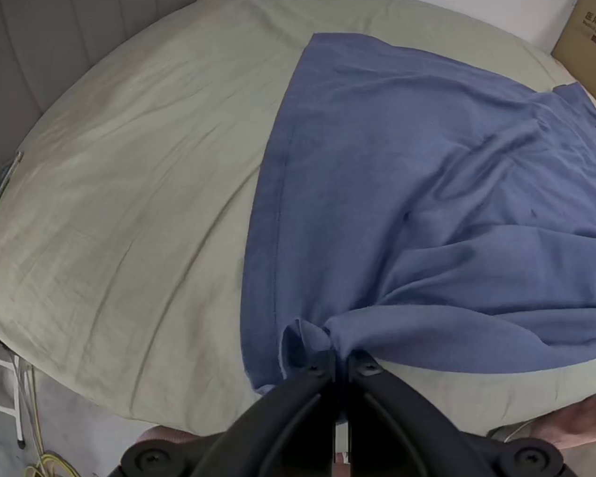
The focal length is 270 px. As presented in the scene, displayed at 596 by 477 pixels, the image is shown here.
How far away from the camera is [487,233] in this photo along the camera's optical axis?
0.516 ft

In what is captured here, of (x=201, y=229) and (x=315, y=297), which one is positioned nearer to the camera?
(x=315, y=297)

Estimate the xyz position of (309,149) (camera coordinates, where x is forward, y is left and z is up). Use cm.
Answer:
(20.9, -0.8, 7.2)

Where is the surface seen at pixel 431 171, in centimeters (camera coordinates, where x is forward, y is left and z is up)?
(18.7, -10.3, 5.3)

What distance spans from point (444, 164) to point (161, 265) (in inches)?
8.91

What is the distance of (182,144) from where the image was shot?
0.723 ft

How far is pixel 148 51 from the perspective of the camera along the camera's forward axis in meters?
0.374

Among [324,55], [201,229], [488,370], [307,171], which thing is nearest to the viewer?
[488,370]

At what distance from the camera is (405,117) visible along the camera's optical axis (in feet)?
0.756

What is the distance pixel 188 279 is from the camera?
15.7 centimetres

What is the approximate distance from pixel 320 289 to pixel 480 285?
104 mm

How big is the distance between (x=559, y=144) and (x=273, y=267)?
1.283ft

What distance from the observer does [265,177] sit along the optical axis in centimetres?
19.5

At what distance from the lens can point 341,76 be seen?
271 millimetres

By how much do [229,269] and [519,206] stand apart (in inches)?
9.06

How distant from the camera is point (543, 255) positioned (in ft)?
0.486

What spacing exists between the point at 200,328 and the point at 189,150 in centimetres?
15.1

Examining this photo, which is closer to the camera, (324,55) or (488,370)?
(488,370)

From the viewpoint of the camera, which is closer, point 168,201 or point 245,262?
point 245,262

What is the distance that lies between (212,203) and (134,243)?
2.53 inches

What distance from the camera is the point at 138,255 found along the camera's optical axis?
0.167 m

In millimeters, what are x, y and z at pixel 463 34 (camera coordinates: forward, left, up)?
(447, -383, 519)

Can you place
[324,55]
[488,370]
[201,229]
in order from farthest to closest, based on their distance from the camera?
1. [324,55]
2. [201,229]
3. [488,370]
